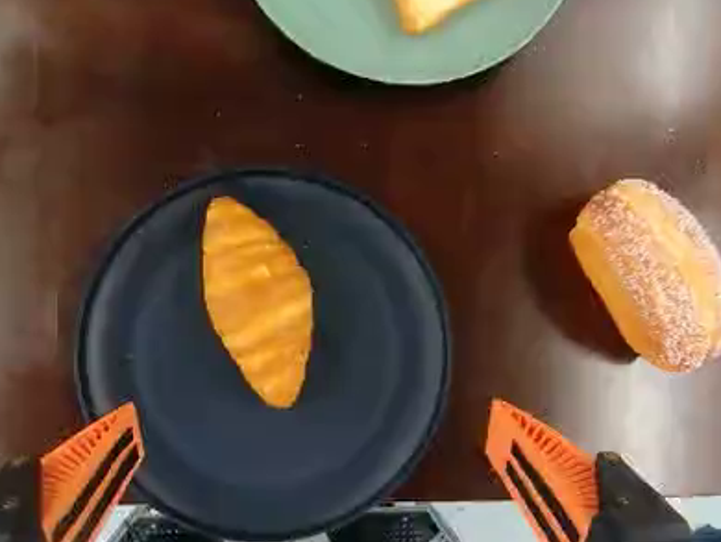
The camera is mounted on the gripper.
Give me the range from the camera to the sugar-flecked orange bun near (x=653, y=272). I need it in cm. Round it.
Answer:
30 cm
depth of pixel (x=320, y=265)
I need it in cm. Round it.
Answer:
32 cm
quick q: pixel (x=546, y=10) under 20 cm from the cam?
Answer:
nope
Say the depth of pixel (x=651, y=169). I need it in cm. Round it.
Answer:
37 cm
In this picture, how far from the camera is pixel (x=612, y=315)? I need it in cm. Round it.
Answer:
34 cm
